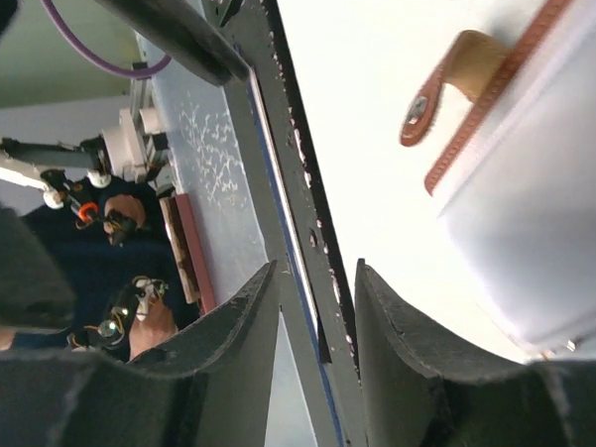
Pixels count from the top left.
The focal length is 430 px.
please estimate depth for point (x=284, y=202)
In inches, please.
13.1
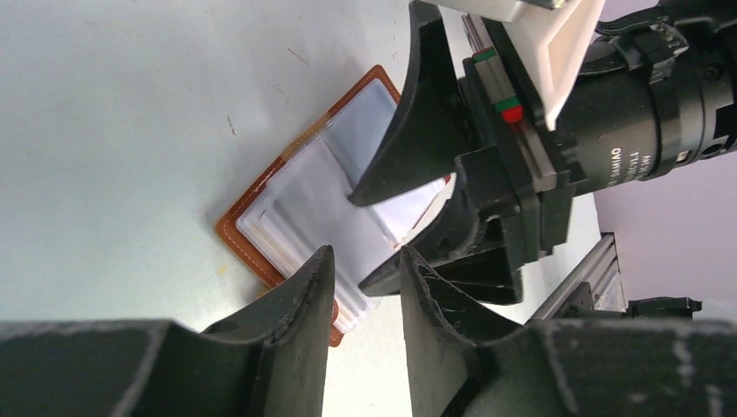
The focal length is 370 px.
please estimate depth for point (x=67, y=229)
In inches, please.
5.6
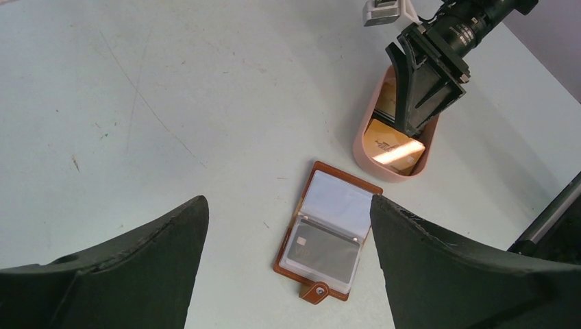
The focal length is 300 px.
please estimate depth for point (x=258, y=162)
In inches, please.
16.1
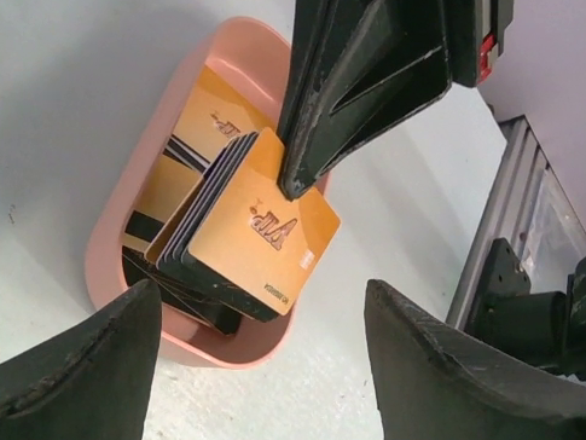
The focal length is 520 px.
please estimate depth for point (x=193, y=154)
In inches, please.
11.1
